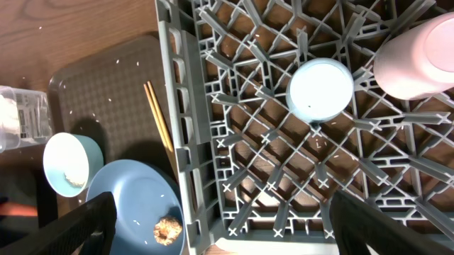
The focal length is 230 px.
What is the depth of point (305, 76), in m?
0.22
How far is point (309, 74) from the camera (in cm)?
21.7
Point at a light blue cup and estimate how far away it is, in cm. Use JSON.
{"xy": [73, 154], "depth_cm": 45.7}
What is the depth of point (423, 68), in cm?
19.0
